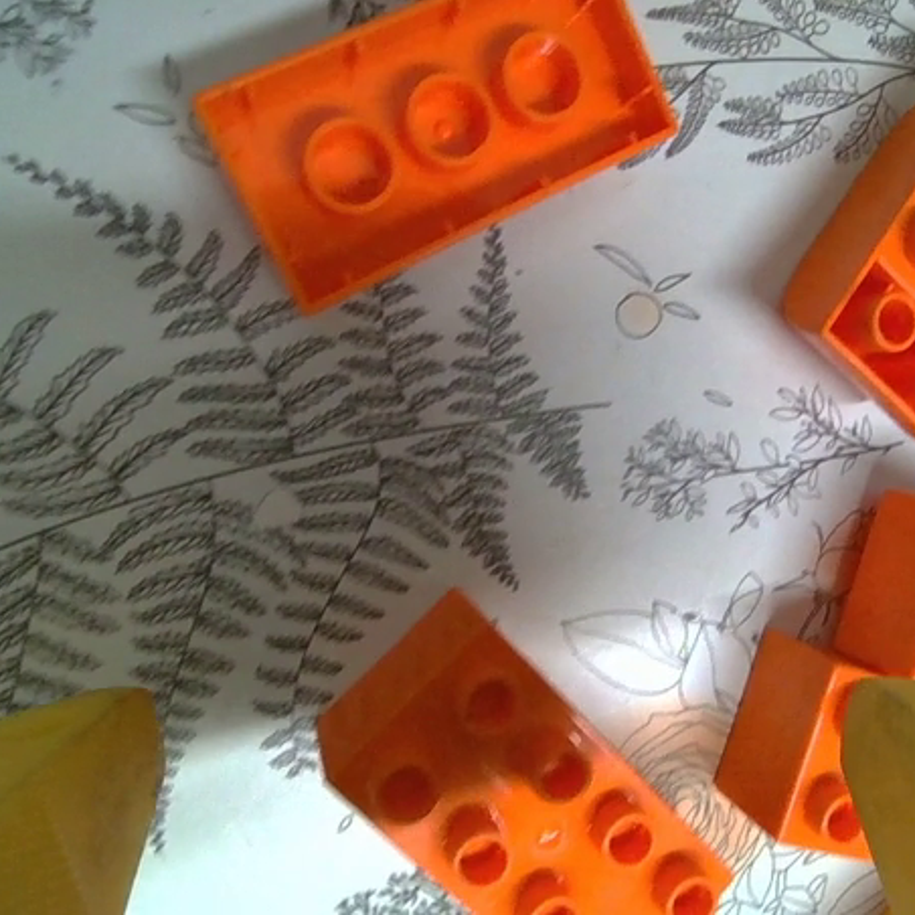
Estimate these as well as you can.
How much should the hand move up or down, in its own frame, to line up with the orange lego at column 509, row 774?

0.023 m down

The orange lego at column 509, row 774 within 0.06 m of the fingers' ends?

yes

